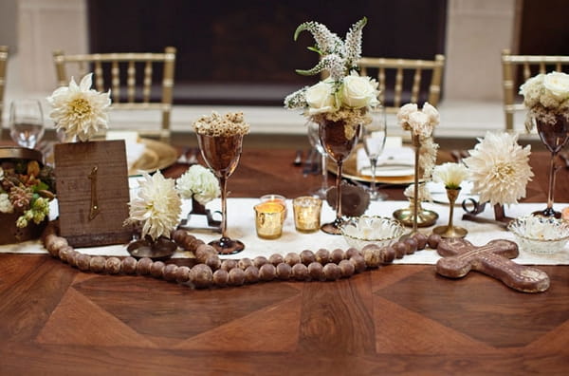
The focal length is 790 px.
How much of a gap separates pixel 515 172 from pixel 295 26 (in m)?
3.37

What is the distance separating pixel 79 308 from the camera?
135 centimetres

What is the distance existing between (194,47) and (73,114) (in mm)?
3427

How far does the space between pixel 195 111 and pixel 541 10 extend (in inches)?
80.7

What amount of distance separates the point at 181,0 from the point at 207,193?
11.1ft

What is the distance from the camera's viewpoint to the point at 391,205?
1879mm

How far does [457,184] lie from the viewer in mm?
1664

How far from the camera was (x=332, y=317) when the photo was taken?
4.27ft

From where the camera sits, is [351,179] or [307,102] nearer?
[307,102]

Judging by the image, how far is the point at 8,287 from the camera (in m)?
1.43

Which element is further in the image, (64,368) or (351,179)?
(351,179)

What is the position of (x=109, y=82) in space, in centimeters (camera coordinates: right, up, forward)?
(-111, 67, 502)

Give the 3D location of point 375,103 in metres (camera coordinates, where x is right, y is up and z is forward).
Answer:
(0.18, 0.17, 1.58)

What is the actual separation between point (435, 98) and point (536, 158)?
1.70ft

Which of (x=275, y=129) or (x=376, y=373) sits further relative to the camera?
(x=275, y=129)

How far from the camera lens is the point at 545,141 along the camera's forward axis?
1771 millimetres

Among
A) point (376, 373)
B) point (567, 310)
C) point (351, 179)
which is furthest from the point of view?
point (351, 179)

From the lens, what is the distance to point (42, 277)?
1.48m

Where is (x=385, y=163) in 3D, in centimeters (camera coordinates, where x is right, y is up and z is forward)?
(28, 7, 216)

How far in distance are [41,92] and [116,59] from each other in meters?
2.11

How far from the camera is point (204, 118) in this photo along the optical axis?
155 cm

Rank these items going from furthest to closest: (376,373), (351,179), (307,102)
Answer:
(351,179) > (307,102) > (376,373)

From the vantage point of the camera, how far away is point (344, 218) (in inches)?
68.6
